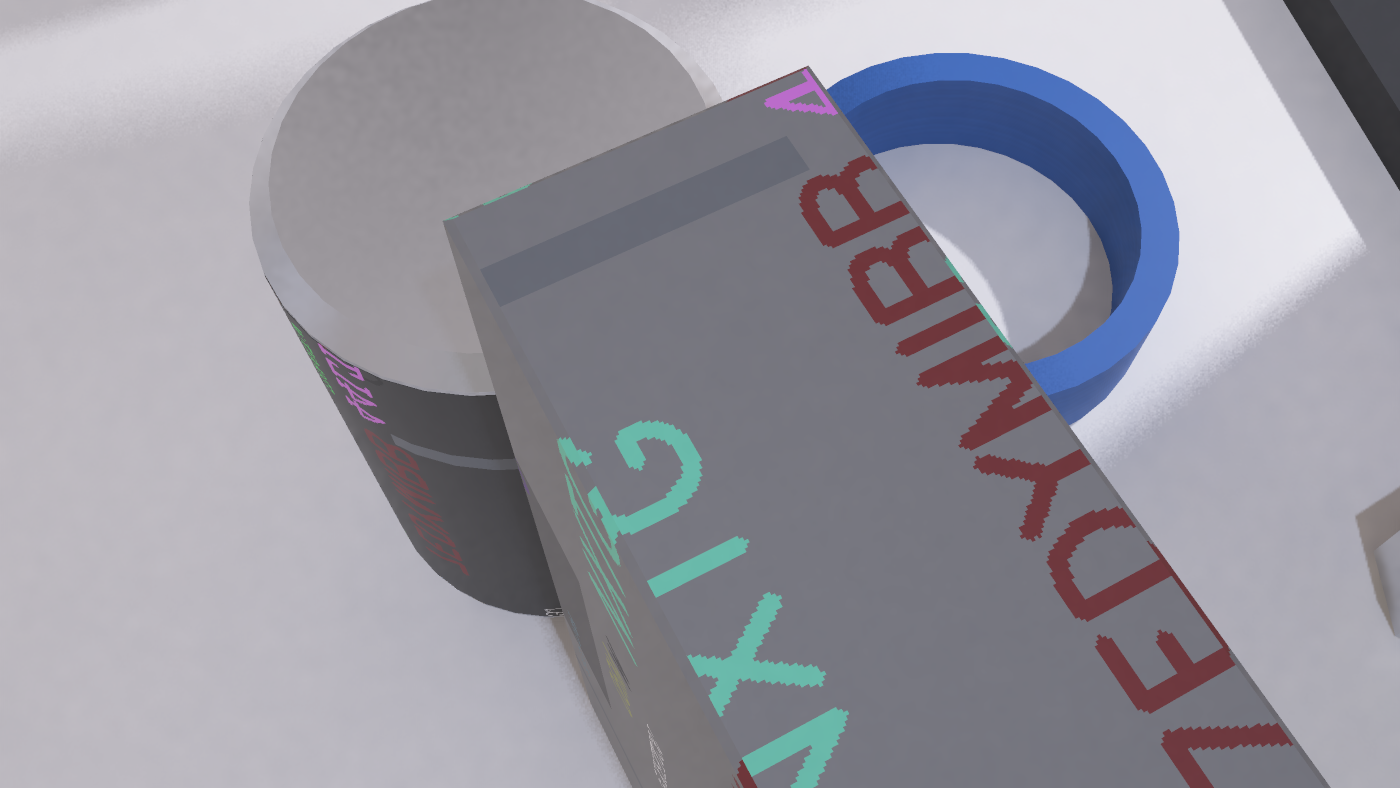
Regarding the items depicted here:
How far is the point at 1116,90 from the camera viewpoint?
346mm

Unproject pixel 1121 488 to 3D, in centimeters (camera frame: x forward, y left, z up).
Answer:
(29.6, -9.2, -2.1)

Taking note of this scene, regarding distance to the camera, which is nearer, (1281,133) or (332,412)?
(332,412)

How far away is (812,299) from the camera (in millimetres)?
116

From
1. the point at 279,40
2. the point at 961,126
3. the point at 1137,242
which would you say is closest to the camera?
the point at 1137,242

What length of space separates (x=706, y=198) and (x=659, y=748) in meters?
0.069

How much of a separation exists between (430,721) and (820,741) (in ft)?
0.623

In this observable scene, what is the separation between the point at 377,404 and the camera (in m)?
0.201

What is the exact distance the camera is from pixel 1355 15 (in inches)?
13.30

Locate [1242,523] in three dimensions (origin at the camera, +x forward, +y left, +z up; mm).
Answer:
(292, -117, -28)

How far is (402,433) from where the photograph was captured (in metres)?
0.208

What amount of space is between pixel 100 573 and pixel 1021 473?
0.238 metres

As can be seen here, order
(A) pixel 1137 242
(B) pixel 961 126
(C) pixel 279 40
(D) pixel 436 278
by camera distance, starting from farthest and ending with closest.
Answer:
(C) pixel 279 40, (B) pixel 961 126, (A) pixel 1137 242, (D) pixel 436 278

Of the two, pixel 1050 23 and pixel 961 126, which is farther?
pixel 1050 23

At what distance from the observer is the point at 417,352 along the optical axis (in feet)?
0.616

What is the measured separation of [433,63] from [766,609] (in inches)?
5.26

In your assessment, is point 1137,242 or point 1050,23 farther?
point 1050,23

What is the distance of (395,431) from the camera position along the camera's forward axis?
208 mm

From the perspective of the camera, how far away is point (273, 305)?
12.53 inches

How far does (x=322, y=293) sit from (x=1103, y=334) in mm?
167

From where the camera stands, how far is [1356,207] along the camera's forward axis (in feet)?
1.080

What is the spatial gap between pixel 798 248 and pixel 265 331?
22.5cm

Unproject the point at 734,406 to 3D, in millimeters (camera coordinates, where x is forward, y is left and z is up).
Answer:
(112, -3, -1)
